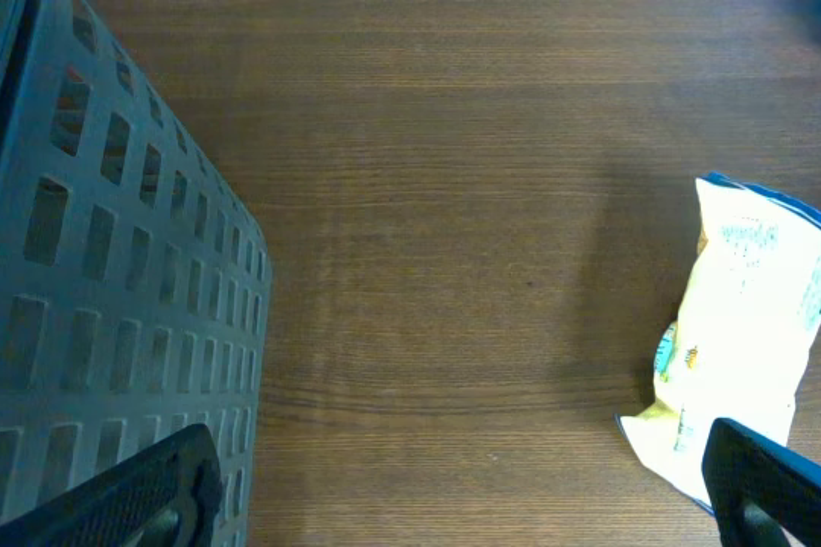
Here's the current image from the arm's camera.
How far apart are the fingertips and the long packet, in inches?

11

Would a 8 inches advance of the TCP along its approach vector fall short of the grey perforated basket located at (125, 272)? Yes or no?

no

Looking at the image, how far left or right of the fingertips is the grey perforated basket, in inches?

left: 5

